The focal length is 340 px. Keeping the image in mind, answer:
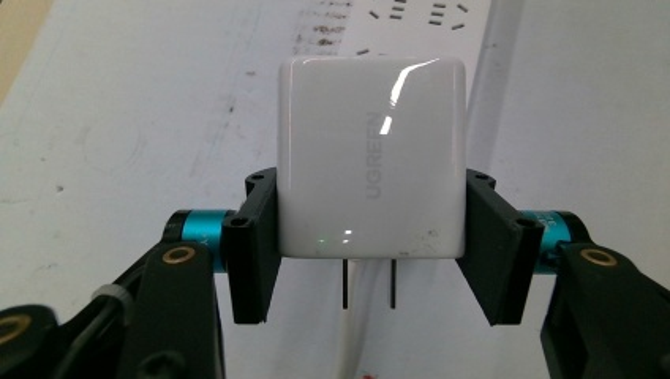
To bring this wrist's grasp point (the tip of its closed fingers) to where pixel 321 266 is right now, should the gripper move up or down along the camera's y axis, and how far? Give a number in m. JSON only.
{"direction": "down", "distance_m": 0.042}

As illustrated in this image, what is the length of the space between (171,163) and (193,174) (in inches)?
0.84

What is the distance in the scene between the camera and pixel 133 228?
24.8cm

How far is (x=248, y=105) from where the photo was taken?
255mm

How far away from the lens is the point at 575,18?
23.2 cm

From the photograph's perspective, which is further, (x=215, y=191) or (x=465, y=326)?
(x=215, y=191)

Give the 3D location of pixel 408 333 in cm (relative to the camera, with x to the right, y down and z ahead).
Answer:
(4.4, 8.6, 20.4)

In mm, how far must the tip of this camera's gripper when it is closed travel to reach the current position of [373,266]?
111

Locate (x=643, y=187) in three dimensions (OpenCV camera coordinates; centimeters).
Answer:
(18.3, -0.2, 20.2)

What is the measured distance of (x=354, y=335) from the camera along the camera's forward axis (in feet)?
0.682

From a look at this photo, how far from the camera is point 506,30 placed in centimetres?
23.7

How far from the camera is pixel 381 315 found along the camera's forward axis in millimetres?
209

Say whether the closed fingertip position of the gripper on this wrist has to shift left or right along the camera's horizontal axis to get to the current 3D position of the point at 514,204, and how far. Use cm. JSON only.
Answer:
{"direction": "right", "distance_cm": 10.1}

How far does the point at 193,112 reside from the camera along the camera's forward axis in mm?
262

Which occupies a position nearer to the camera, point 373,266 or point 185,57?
point 373,266

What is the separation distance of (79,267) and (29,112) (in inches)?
5.86

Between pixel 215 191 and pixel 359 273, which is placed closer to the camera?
pixel 359 273

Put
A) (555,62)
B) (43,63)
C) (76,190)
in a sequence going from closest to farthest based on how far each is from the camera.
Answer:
(555,62)
(76,190)
(43,63)

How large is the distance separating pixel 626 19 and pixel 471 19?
0.110 meters

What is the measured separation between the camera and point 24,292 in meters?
0.250

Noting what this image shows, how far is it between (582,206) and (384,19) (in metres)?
0.168

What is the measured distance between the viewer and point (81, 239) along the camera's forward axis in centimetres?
25.3

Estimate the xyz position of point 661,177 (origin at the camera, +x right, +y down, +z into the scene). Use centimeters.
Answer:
(19.3, -0.7, 20.2)

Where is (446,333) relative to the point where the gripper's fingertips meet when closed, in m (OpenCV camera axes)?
(0.056, 0.078, 0.087)

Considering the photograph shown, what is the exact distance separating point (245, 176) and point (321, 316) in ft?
0.356

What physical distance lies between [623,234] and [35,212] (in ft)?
1.338

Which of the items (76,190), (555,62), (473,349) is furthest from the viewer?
(76,190)
